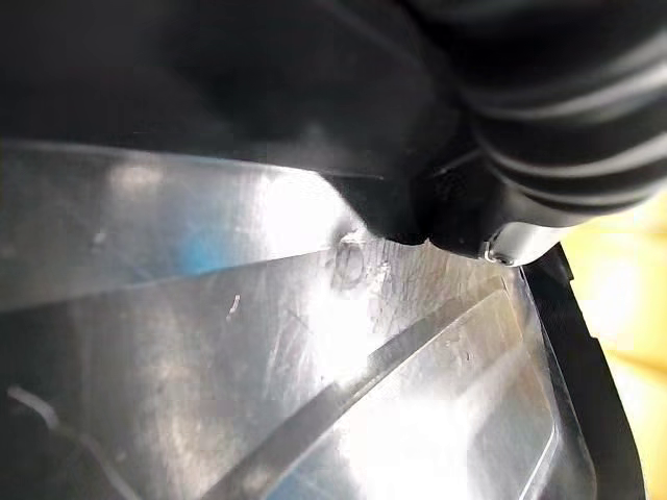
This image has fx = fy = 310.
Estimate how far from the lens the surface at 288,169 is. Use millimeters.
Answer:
79 millimeters
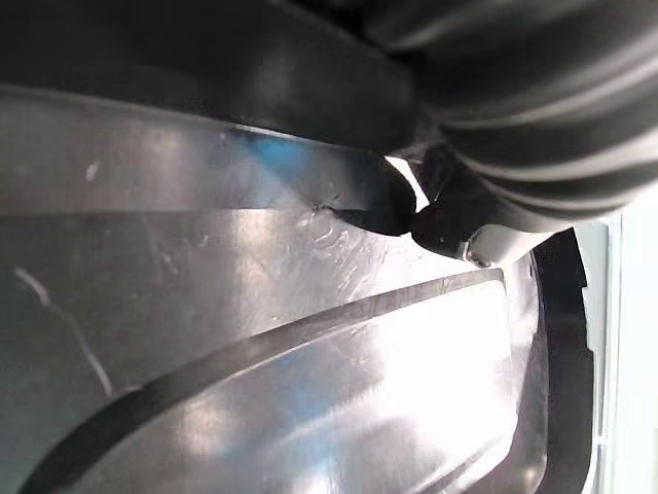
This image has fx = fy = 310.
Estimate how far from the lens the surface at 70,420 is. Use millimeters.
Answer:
61 millimeters
